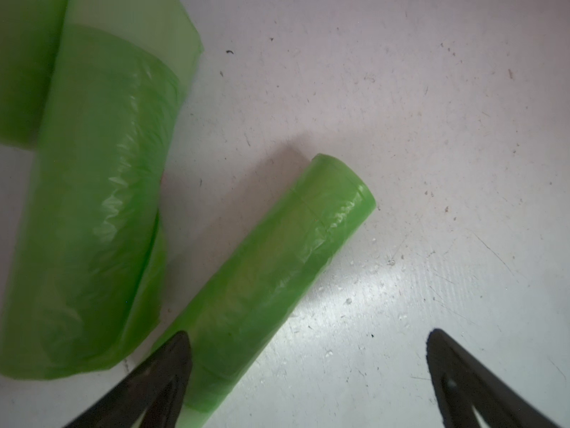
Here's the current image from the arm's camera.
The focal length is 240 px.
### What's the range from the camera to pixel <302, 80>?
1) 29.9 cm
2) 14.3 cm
2

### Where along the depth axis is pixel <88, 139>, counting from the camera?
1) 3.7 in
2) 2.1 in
1

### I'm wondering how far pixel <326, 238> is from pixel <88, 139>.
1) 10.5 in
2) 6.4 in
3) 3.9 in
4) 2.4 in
3

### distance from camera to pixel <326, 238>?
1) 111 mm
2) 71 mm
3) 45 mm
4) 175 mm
1

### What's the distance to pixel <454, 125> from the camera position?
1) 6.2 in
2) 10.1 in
1

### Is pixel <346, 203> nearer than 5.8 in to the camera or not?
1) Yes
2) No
1

